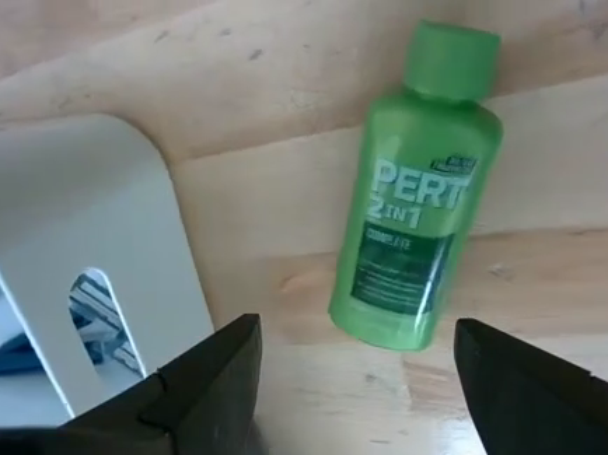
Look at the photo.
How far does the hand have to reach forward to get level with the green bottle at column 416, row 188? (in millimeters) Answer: 25mm
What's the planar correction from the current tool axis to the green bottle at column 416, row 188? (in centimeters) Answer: right 1.6cm / up 3.1cm
